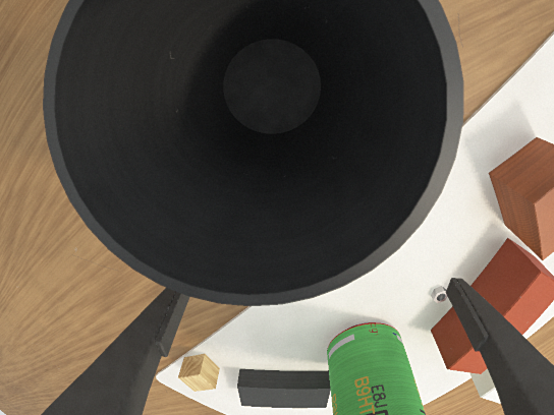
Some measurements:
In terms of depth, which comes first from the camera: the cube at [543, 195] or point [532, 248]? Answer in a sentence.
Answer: The cube at [543, 195] sits closer.
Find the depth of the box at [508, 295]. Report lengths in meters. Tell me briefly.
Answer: Close to 0.13 m.
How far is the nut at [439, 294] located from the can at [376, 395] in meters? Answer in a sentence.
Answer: It's about 0.07 m.
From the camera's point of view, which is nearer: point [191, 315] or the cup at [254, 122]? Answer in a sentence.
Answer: The cup at [254, 122] sits closer.
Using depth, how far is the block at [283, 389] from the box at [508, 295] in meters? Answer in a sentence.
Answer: The distance is about 0.16 m.
